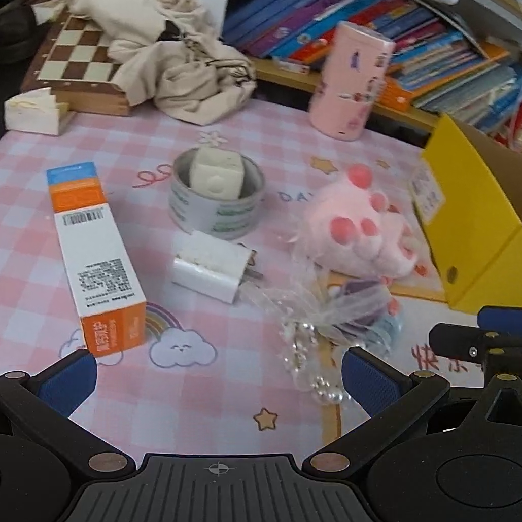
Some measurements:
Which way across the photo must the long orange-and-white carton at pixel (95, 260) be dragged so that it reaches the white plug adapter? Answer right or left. Right.
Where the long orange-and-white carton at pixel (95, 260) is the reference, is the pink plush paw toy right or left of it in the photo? Right.
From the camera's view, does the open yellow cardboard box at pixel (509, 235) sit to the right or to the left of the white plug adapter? Right.
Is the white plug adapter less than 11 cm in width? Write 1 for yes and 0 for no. 1
